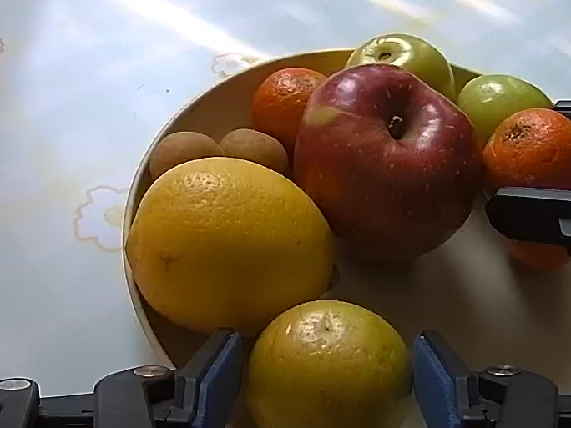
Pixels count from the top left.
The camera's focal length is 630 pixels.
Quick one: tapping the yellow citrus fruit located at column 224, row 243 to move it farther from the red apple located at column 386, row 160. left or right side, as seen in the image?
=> right
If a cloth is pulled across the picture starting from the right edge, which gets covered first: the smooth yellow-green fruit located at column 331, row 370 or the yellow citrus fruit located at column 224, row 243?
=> the smooth yellow-green fruit
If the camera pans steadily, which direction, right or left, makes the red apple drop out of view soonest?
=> left
